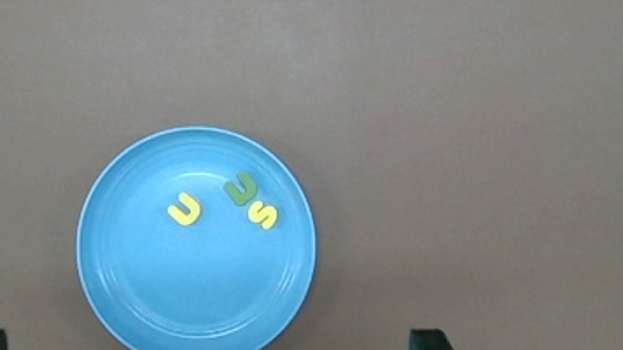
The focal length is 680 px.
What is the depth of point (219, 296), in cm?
57.3
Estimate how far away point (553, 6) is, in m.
0.598
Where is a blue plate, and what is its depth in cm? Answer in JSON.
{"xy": [196, 228], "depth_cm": 57.8}
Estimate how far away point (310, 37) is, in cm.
59.6
